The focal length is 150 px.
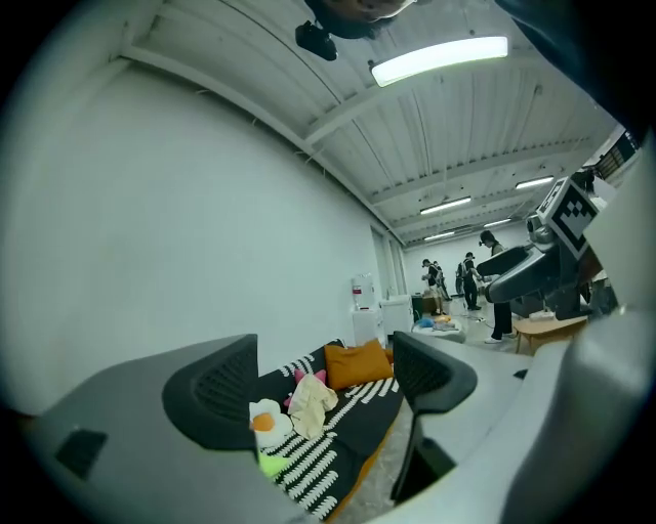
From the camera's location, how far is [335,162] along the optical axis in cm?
212.7

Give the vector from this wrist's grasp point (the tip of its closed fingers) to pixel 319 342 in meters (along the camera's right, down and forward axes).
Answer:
(-0.079, 0.783, 1.317)

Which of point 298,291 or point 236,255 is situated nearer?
point 236,255

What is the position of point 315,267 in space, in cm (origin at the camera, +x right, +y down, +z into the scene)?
(-12.1, 9.7, 164.9)

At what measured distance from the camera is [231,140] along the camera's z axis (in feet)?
3.454

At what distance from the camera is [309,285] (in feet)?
4.978

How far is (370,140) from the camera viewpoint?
1.788 metres

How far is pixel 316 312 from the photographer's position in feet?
4.913

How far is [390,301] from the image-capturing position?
2920 millimetres

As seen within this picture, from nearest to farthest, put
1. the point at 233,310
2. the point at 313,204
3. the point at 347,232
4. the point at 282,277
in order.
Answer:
the point at 233,310, the point at 282,277, the point at 313,204, the point at 347,232

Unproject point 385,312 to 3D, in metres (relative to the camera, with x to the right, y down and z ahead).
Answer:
(1.197, 1.094, 2.910)

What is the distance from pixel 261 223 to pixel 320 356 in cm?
129.7

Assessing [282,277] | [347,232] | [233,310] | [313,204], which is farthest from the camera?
[347,232]

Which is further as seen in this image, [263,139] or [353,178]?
[353,178]

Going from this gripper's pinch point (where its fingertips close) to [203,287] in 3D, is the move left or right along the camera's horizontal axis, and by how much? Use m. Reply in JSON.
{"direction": "left", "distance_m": 0.730}

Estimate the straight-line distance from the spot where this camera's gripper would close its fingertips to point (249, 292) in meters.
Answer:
1.064

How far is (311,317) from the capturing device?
56.08 inches

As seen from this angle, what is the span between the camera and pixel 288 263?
4.480 feet

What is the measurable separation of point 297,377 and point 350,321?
1.112m

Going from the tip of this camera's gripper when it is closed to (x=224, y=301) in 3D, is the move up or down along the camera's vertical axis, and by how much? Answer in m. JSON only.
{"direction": "down", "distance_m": 0.215}

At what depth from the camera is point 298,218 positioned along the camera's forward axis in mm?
1601

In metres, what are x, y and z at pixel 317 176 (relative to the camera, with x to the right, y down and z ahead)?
(-0.135, -1.202, 2.099)

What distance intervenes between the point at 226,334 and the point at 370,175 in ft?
9.652

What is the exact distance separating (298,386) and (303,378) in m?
0.078

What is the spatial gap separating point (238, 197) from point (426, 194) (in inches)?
149.41

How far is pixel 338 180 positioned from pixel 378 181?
0.843 meters

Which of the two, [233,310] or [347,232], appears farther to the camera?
[347,232]
